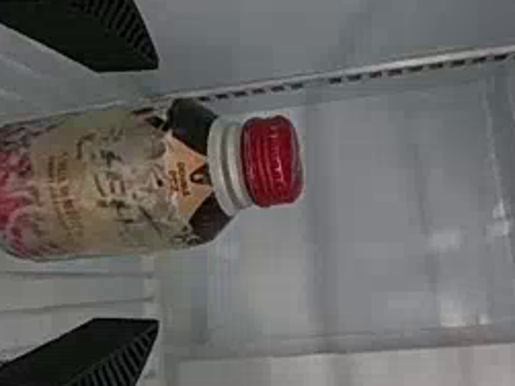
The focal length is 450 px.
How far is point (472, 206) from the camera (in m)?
0.32
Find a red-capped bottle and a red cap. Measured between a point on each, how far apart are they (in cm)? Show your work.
Red-capped bottle: at (113, 181), depth ≈ 16.9 cm
Red cap: at (269, 140), depth ≈ 17.7 cm
Difference in the image plane ≈ 6.1 cm
Depth difference = 17.7 - 16.9 = 0.8 cm
Distance = sqrt(difference in the image plane^2 + depth difference^2) = sqrt(6.1^2 + 0.8^2) = 6.2 cm
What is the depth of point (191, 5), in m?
0.23
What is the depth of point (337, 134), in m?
0.34
